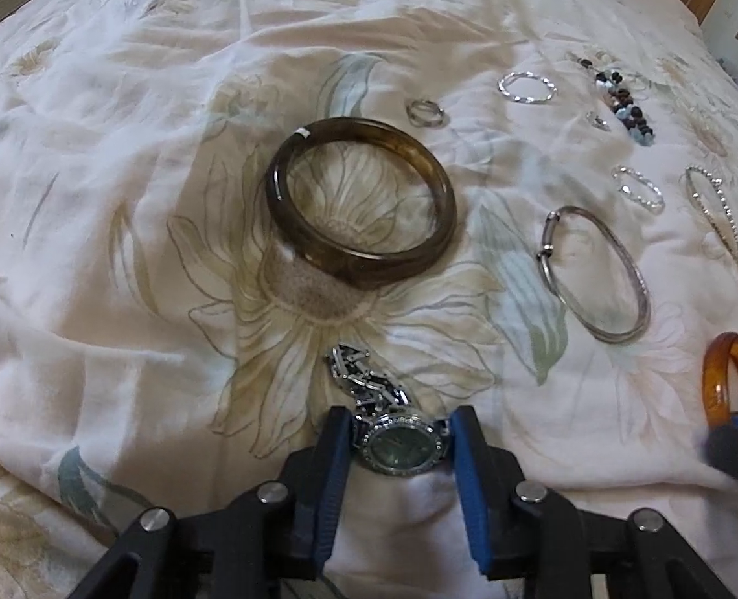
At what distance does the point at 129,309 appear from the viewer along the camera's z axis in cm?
9.9

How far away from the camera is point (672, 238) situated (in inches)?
6.97

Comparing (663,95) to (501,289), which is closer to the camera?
(501,289)

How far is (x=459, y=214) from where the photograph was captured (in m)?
0.159

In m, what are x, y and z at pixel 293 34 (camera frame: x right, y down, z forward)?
(-0.045, -0.145, 0.181)

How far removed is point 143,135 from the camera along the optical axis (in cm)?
12.9

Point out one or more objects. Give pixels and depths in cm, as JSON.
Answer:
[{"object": "bedspread", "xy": [85, 200], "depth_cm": 10.8}, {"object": "watch", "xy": [402, 445], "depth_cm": 10.8}]

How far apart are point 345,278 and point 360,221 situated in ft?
0.080

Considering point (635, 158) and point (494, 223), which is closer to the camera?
point (494, 223)

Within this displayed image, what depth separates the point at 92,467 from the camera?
0.071 meters

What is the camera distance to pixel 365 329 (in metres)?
0.131

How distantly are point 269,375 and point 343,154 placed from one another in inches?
3.73

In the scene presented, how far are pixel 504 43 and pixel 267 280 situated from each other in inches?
10.19

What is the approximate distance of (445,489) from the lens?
4.15 inches

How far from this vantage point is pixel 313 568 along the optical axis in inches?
2.54

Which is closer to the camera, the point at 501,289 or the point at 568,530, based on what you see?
the point at 568,530

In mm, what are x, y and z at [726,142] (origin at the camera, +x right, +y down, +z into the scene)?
(369, -172, 266)

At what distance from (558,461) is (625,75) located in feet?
1.170
